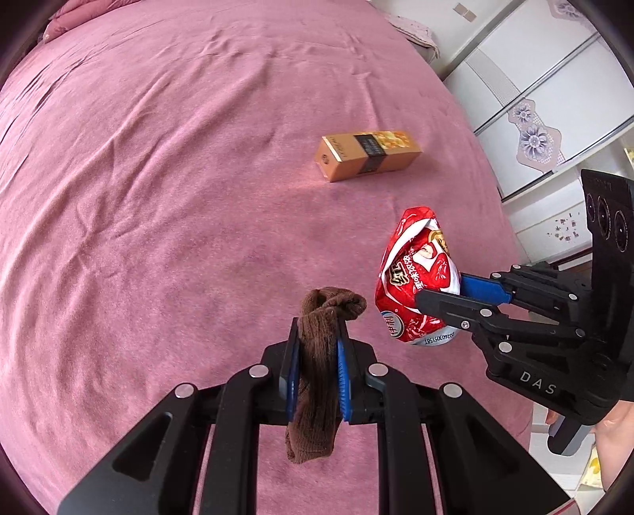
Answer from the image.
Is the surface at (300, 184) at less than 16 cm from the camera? No.
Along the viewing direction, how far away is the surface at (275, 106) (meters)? 0.249 m.
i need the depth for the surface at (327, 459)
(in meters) 0.163 m.
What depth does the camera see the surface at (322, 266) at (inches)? 8.4 in.
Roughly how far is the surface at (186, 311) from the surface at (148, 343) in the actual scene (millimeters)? 43 mm.
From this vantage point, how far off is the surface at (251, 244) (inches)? 7.8 in.
